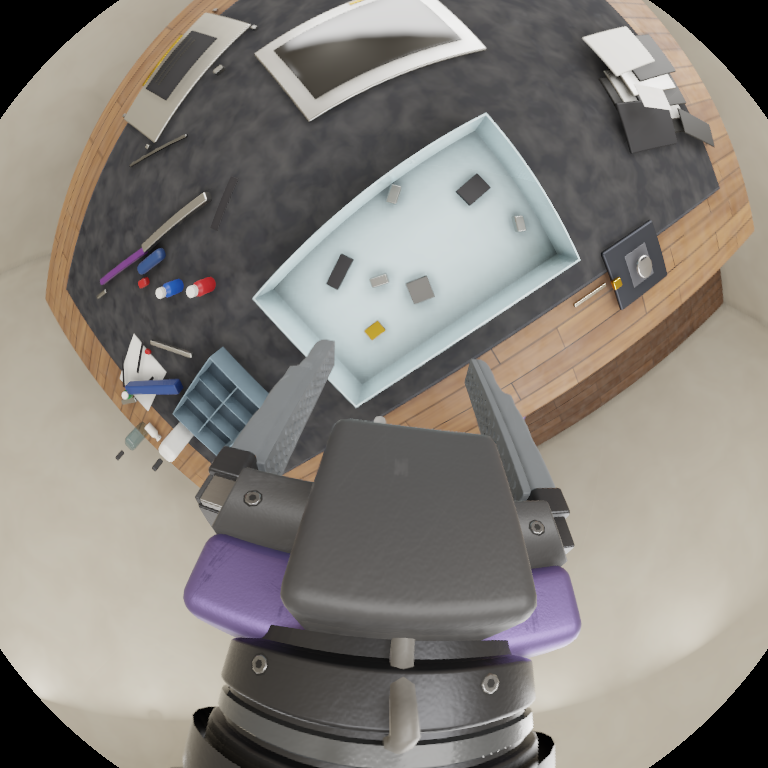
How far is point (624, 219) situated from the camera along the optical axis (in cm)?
30.5

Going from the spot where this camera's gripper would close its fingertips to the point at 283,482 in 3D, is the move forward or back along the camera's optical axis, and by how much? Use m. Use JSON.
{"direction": "back", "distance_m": 0.107}

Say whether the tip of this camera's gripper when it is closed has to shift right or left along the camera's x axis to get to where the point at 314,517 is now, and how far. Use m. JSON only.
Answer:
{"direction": "left", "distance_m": 0.020}

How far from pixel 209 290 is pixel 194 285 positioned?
0.123ft

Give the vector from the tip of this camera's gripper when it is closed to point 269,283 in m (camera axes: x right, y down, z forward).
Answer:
(-0.178, -0.133, 0.202)

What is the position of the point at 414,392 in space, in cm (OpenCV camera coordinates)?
(5.6, 1.6, 51.9)

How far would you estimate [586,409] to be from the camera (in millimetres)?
1350

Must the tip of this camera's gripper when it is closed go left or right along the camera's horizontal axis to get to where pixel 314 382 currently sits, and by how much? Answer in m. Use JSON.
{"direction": "left", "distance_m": 0.043}

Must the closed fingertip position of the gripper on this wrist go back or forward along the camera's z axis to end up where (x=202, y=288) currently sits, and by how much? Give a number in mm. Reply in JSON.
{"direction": "forward", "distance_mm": 228}

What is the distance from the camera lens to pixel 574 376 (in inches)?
19.02

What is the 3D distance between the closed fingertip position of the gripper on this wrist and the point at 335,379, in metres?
0.294

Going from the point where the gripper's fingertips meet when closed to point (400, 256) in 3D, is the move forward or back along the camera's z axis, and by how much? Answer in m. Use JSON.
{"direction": "forward", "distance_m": 0.227}

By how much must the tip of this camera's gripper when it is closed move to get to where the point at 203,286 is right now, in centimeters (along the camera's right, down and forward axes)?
(-32.3, -15.5, 22.9)

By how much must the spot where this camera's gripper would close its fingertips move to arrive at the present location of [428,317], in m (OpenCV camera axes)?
(0.061, -0.094, 0.274)

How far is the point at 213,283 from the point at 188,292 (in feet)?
0.185

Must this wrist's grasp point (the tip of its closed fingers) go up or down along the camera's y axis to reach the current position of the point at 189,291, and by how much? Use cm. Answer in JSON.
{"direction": "up", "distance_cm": 14.3}

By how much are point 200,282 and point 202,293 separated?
0.020 m

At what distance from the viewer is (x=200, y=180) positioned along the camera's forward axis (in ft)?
1.082

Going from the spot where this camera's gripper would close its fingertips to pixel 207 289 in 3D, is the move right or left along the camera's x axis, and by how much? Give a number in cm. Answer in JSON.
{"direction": "left", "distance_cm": 32.3}

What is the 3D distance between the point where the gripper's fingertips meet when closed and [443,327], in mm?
304
